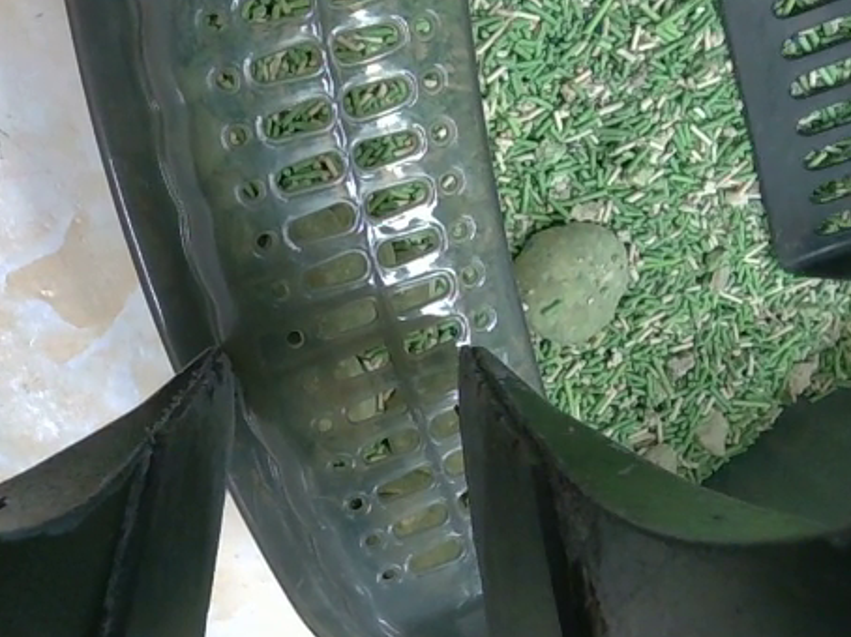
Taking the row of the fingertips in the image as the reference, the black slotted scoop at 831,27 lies above it.
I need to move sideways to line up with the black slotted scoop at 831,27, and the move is 123 millimeters right.
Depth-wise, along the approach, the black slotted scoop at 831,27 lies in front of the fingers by 86 millimeters.
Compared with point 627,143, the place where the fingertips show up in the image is lower.
